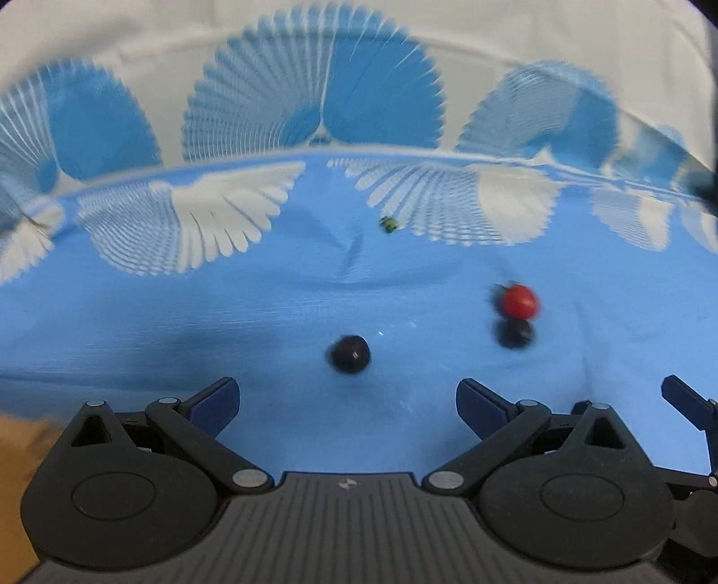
camera depth of the spot at pixel column 377, row 216 - 0.295 metres
estimated depth of the spot at pixel column 211, row 135 - 0.282 metres
the spot at pixel column 522, row 290 → the spot at pixel column 211, row 135 length - 0.319 metres
the spot at pixel column 489, row 70 distance from viewpoint - 0.273 metres
camera range to the spot at pixel column 455, row 312 - 0.259 metres
the spot at pixel column 522, row 290 depth estimate - 0.246 metres
